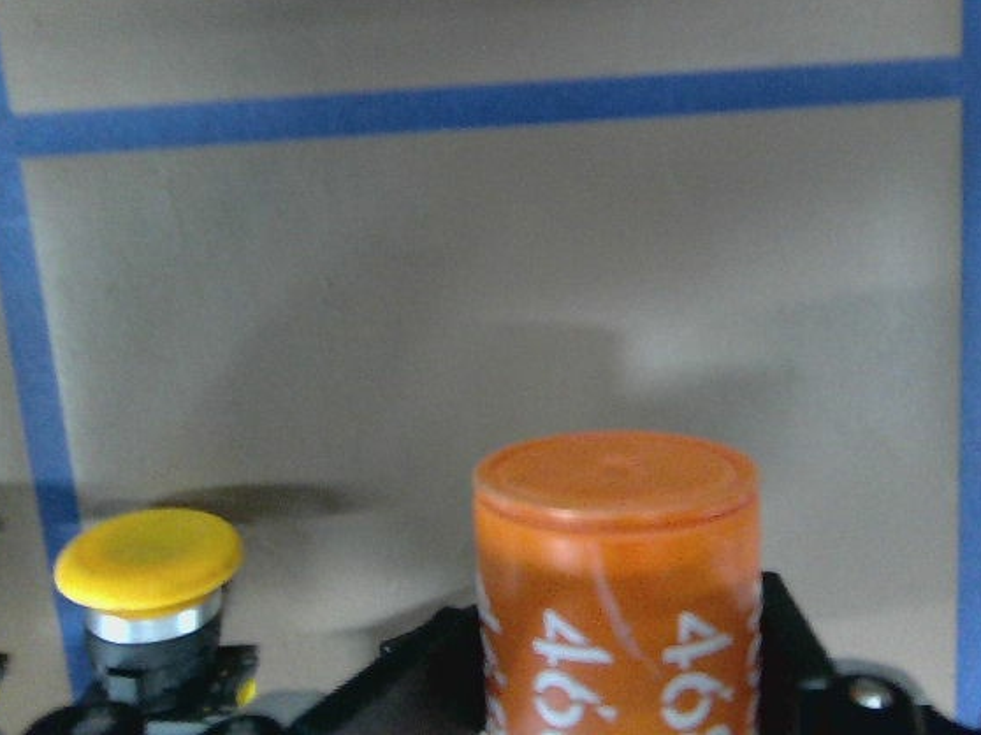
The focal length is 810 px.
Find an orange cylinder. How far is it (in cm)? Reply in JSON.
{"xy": [617, 537], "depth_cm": 12.4}
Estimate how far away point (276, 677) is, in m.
0.212
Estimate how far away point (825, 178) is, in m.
0.203
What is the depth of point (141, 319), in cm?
19.8
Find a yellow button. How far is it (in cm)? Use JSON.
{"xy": [148, 563], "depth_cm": 17.8}
